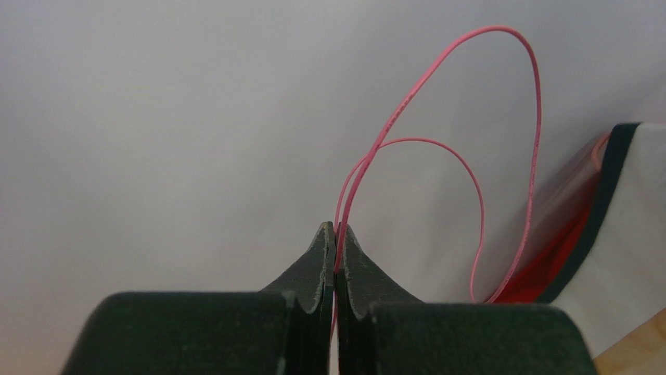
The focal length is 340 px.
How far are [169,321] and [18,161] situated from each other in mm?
211

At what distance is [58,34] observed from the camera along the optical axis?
0.151 meters

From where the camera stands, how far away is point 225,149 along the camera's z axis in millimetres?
199

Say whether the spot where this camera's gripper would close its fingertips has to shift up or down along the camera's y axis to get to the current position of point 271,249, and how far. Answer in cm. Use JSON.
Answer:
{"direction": "down", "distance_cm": 2.5}

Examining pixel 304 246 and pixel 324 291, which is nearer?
pixel 324 291

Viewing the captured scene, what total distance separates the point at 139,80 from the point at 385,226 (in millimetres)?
188

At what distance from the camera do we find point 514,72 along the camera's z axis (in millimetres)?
219

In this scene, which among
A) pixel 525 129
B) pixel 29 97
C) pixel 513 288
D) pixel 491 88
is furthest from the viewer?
pixel 513 288

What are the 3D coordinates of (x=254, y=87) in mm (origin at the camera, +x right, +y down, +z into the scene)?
(-46, -56, 185)

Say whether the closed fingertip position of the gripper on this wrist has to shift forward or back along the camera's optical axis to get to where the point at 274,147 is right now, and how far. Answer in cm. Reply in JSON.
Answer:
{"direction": "forward", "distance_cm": 5.7}

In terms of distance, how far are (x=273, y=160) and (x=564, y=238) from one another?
0.289 metres

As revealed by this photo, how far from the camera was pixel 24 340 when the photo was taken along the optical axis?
0.242m

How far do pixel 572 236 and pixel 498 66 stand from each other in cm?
19.4

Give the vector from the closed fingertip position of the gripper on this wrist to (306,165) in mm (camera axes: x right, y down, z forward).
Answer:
(-19, -35, 70)

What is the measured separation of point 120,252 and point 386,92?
0.201m

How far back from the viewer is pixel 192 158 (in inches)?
7.78

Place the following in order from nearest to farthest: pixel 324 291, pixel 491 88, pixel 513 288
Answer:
pixel 324 291 → pixel 491 88 → pixel 513 288

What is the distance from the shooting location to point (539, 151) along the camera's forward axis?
26.3 centimetres

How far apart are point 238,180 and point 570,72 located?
0.771 ft

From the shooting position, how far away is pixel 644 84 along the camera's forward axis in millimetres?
251

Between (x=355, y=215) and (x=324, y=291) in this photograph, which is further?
(x=355, y=215)

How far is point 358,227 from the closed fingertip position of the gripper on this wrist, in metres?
0.112

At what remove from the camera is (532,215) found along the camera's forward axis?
0.304 metres

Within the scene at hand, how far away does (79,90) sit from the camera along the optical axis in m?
0.165

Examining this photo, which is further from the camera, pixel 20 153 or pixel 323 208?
pixel 323 208

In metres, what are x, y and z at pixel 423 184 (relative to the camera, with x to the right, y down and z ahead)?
(0.064, -0.005, 0.252)

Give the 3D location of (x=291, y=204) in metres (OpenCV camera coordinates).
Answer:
(-0.032, 0.010, 0.233)
